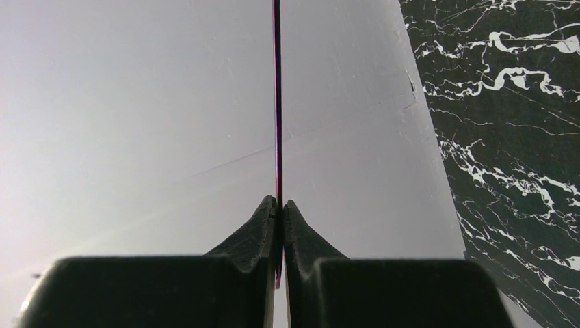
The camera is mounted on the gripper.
Point (552, 295) sits 390 mm from the camera.
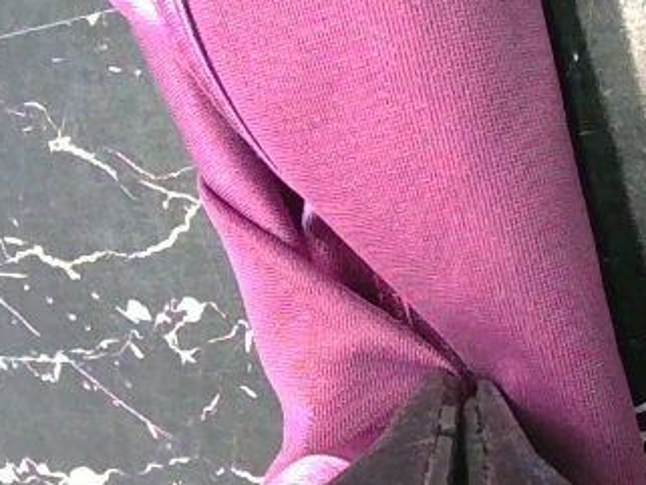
Point (463, 246) sits 122 mm from the camera.
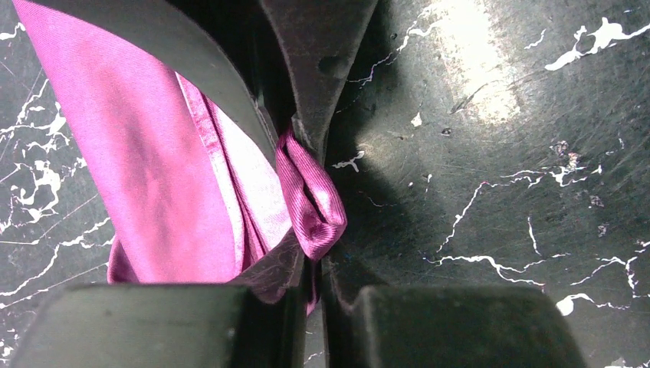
Point (129, 271) sits 188 mm from the camera.
